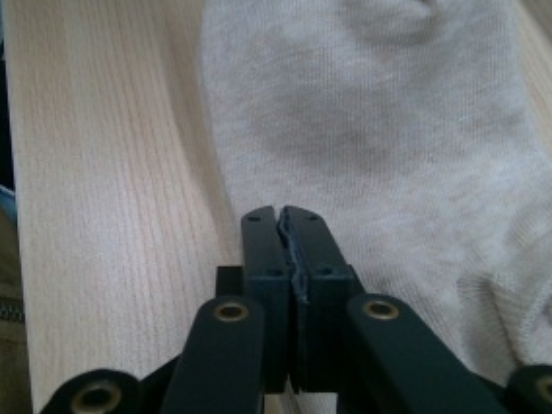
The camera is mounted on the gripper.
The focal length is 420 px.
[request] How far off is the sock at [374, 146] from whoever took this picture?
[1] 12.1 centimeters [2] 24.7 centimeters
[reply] 1
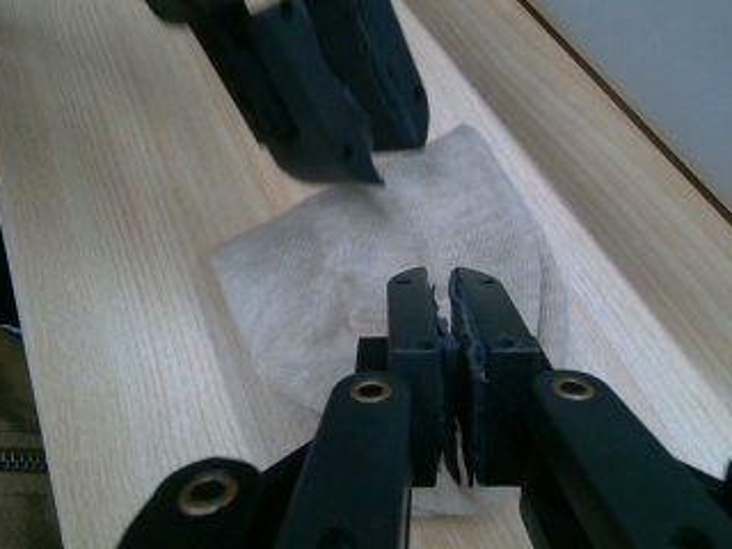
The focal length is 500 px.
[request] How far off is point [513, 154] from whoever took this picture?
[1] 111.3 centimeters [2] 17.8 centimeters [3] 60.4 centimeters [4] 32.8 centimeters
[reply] 2
